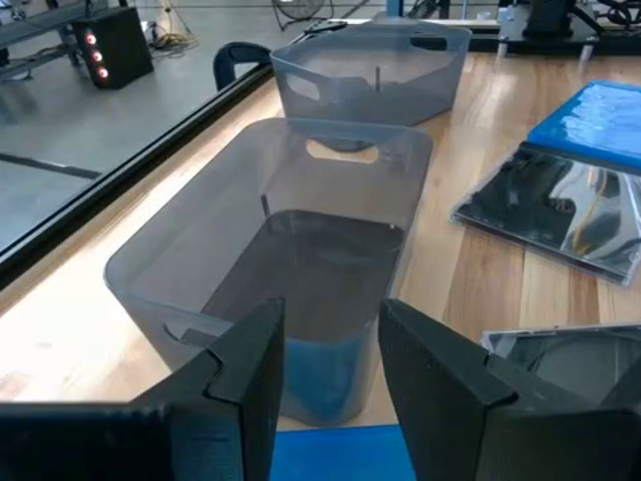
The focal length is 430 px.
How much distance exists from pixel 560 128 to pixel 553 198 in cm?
11.9

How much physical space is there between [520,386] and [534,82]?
57.0 cm

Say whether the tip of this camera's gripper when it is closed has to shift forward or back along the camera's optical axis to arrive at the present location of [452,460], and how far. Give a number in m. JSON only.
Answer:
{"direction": "back", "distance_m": 0.038}

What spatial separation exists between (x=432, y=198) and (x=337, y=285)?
125 mm

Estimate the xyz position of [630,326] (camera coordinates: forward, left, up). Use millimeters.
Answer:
(250, -175, -49)

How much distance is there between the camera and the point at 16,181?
6.910ft

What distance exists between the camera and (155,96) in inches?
109.80

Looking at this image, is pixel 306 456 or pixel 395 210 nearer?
pixel 306 456

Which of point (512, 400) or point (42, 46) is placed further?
point (42, 46)

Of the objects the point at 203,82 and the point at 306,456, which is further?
the point at 203,82

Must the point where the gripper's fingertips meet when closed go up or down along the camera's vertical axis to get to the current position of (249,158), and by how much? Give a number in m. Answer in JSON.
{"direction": "up", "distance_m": 0.082}

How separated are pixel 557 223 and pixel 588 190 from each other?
2.19 inches

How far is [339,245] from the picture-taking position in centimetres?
32.9

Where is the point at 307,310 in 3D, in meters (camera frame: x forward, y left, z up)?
(0.281, 0.009, -0.046)

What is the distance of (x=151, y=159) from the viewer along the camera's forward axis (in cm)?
46.3

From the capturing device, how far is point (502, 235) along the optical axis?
321 millimetres

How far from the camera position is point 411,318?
3.64 inches

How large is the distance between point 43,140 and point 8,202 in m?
0.650

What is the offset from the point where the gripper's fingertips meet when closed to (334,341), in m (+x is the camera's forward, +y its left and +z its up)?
(0.150, -0.003, -0.040)

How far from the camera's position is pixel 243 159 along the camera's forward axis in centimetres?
32.1

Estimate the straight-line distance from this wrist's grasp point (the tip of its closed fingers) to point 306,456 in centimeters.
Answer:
12.8

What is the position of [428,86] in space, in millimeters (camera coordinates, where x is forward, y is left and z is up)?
(475, -116, 167)

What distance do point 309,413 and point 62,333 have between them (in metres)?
0.184

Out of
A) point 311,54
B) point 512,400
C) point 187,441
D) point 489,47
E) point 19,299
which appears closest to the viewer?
point 187,441

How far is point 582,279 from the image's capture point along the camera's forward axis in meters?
0.280

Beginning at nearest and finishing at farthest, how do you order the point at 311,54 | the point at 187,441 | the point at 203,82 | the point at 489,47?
1. the point at 187,441
2. the point at 311,54
3. the point at 489,47
4. the point at 203,82

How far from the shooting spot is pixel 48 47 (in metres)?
3.435
